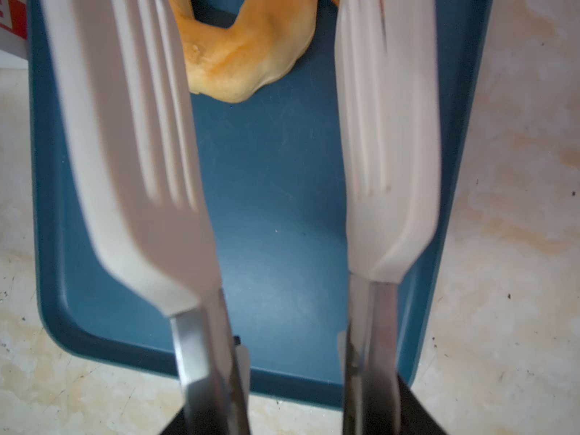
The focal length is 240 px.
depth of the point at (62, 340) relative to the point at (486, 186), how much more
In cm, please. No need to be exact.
4 cm

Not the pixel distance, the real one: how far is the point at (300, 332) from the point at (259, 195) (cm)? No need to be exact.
9 cm

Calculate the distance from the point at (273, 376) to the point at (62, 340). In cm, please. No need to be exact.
16 cm

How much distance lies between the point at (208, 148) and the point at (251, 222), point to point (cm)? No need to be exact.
5 cm

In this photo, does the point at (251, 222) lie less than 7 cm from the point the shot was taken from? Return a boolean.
False

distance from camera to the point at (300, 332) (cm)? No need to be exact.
17 cm

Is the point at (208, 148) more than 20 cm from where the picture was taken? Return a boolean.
False

